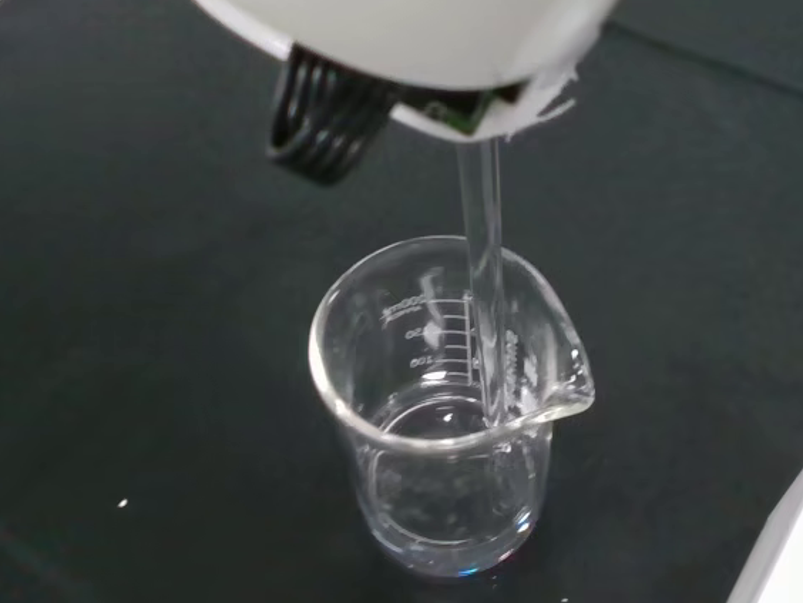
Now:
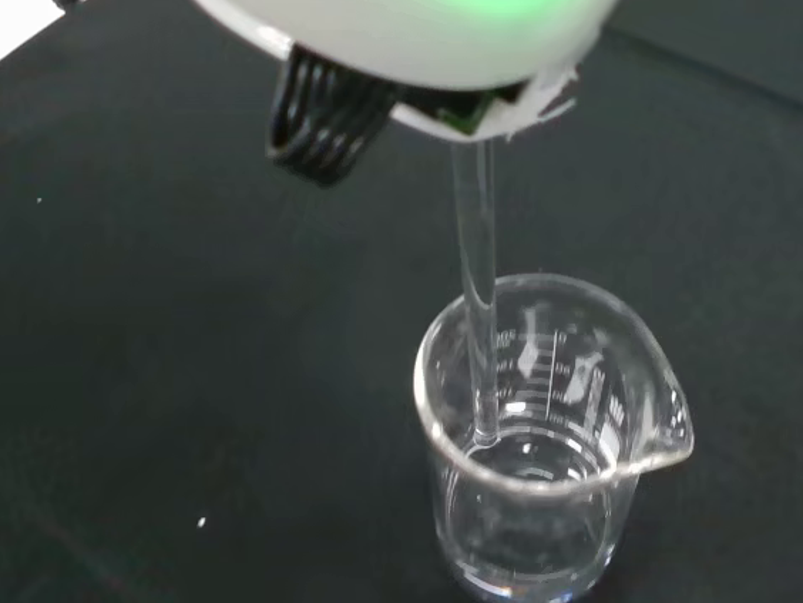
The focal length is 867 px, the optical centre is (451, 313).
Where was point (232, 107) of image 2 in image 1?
[155, 87]
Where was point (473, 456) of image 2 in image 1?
[389, 429]
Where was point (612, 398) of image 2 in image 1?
[526, 360]
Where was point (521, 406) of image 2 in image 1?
[441, 375]
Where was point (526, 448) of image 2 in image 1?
[447, 417]
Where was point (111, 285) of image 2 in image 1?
[29, 270]
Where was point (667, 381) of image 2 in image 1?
[567, 337]
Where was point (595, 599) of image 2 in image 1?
[520, 564]
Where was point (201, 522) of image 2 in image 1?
[119, 505]
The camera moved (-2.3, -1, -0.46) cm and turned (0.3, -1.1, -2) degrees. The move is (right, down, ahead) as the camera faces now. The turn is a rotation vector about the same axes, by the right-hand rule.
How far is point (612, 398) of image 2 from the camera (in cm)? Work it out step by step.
Same point in image 1: (526, 360)
Lens distortion: small
With the camera's turn undone = (526, 360) rotated by (-0.3, 1.1, 2) degrees = (541, 368)
Disparity in x = 541 - 612 = -71 px
Pixels from centre = 541 - 451 = 90 px
Depth = (focal length × move right - pixels from centre × move ahead) / disparity = (867 × (-2.3) - 90 × (-0.46)) / (-71) = (-1994.1 - (-41.4)) / (-71) = -1952.7 / (-71) = 27.5 cm
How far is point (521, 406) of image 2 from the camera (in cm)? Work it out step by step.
Same point in image 1: (441, 375)
Lens distortion: small
With the camera's turn undone = (441, 375) rotated by (-0.3, 1.1, 2) degrees = (455, 379)
Disparity in x = 455 - 521 = -66 px
Pixels from centre = 455 - 451 = 4 px
Depth = (focal length × move right - pixels from centre × move ahead) / disparity = (867 × (-2.3) - 4 × (-0.46)) / (-66) = (-1994.1 - (-1.84)) / (-66) = -1992.26 / (-66) = 30.2 cm
